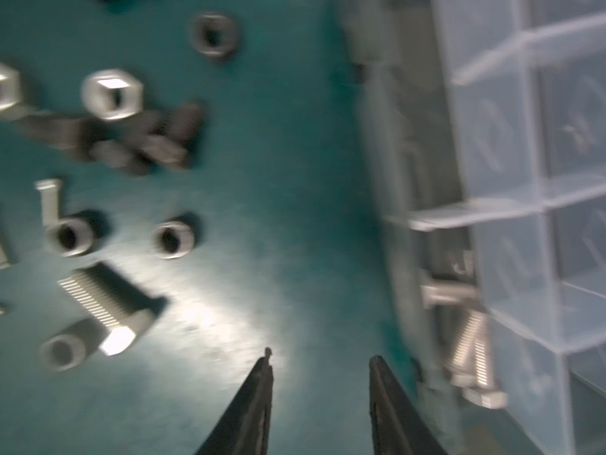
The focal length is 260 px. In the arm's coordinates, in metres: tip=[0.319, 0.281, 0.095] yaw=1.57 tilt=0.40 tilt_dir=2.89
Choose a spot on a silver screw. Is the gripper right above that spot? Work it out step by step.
Silver screw: at (49, 187)
Going straight down, the gripper lands at: (302, 294)
Error right in the image ~ -0.144 m
Error up in the image ~ 0.066 m
Image right, in the arm's axes = (cos(yaw), sin(yaw)) = (cos(1.57), sin(1.57)) = (0.001, 1.000)
Image up, in the arm's axes = (-sin(yaw), cos(yaw)) = (-1.000, 0.001)
Move = error right * image right + error up * image up = -0.144 * (0.001, 1.000) + 0.066 * (-1.000, 0.001) = (-0.066, -0.144) m
Goal = tip + move = (0.319, 0.281) + (-0.066, -0.144) = (0.253, 0.137) m
Distance to move = sqrt((-0.066)**2 + (-0.144)**2) = 0.158 m
Lined up (within 0.02 m)? 0.158 >= 0.02, so no
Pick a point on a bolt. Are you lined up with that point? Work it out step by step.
Bolt: at (126, 324)
Going straight down, the gripper lands at: (302, 294)
Error right in the image ~ -0.100 m
Error up in the image ~ -0.005 m
Image right, in the arm's axes = (cos(yaw), sin(yaw)) = (cos(1.57), sin(1.57)) = (0.001, 1.000)
Image up, in the arm's axes = (-sin(yaw), cos(yaw)) = (-1.000, 0.001)
Move = error right * image right + error up * image up = -0.100 * (0.001, 1.000) + (-0.005) * (-1.000, 0.001) = (0.005, -0.100) m
Goal = tip + move = (0.319, 0.281) + (0.005, -0.100) = (0.324, 0.181) m
Distance to move = sqrt(0.005**2 + (-0.100)**2) = 0.100 m
Lined up (within 0.02 m)? 0.100 >= 0.02, so no
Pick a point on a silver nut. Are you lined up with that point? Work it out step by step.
Silver nut: at (111, 89)
Going straight down, the gripper lands at: (302, 294)
Error right in the image ~ -0.106 m
Error up in the image ~ 0.117 m
Image right, in the arm's axes = (cos(yaw), sin(yaw)) = (cos(1.57), sin(1.57)) = (0.001, 1.000)
Image up, in the arm's axes = (-sin(yaw), cos(yaw)) = (-1.000, 0.001)
Move = error right * image right + error up * image up = -0.106 * (0.001, 1.000) + 0.117 * (-1.000, 0.001) = (-0.117, -0.106) m
Goal = tip + move = (0.319, 0.281) + (-0.117, -0.106) = (0.202, 0.175) m
Distance to move = sqrt((-0.117)**2 + (-0.106)**2) = 0.158 m
Lined up (within 0.02 m)? 0.158 >= 0.02, so no
